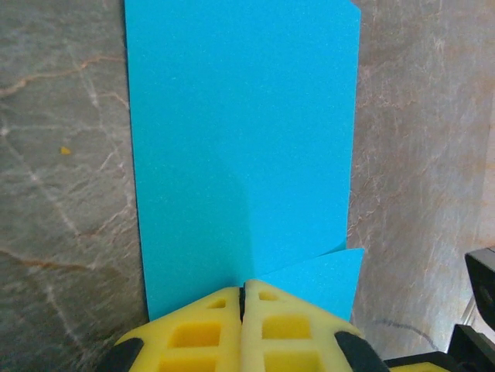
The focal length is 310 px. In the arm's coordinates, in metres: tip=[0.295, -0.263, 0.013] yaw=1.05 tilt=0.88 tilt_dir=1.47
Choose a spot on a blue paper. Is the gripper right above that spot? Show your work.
Blue paper: at (243, 85)
Where the gripper would land: (238, 295)
Gap right in the image ~ 0.003 m
Gap up in the image ~ 0.064 m
Image right, in the arm's axes = (cos(yaw), sin(yaw)) = (cos(1.05), sin(1.05)) = (0.498, 0.867)
Image up, in the arm's axes = (-sin(yaw), cos(yaw)) = (-0.867, 0.498)
Move = gap right * image right + gap up * image up = 0.003 * (0.498, 0.867) + 0.064 * (-0.867, 0.498) = (-0.054, 0.034) m
Target = tip + move = (0.295, -0.263) + (-0.054, 0.034) = (0.241, -0.229) m
Length of the move = sqrt((-0.054)**2 + 0.034**2) = 0.064 m
Lined up (within 0.02 m)? 0.064 >= 0.02, so no
